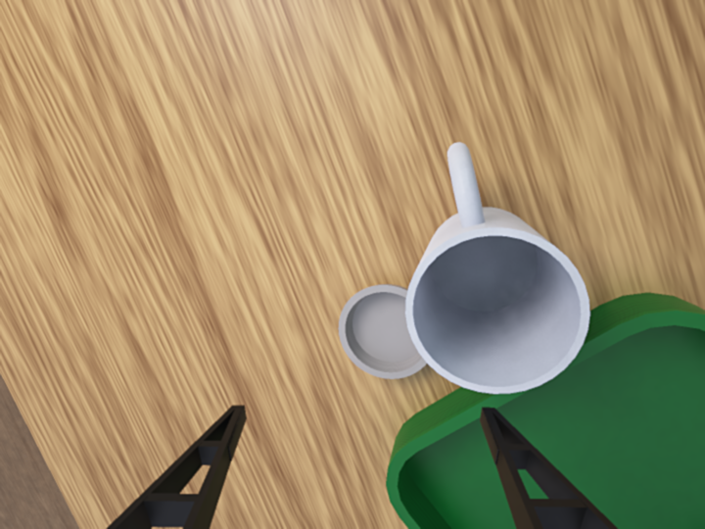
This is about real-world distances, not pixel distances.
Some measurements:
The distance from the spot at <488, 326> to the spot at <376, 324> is 0.079 m.
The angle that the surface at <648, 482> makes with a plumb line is 90°.
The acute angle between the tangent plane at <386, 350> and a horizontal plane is 0°.
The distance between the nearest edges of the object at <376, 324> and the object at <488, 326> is 0.009 m.
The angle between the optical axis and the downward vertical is 20°.
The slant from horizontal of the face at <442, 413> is 90°.
